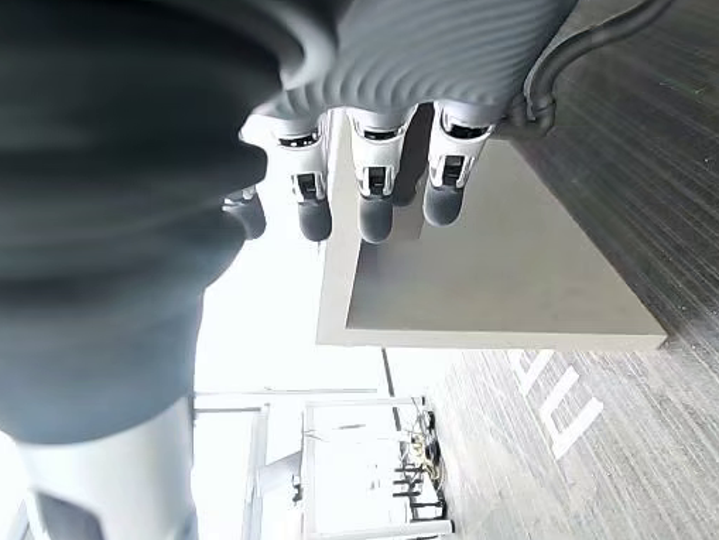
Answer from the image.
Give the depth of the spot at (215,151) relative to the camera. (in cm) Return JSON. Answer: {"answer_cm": 6.1}
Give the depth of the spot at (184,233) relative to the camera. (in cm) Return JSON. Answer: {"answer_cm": 6.2}
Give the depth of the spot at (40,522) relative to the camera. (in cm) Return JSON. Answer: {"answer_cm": 7.2}
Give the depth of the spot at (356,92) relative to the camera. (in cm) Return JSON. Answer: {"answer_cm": 9.2}
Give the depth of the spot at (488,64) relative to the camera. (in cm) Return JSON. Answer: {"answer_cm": 9.1}
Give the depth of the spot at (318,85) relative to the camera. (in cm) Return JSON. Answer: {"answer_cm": 8.5}
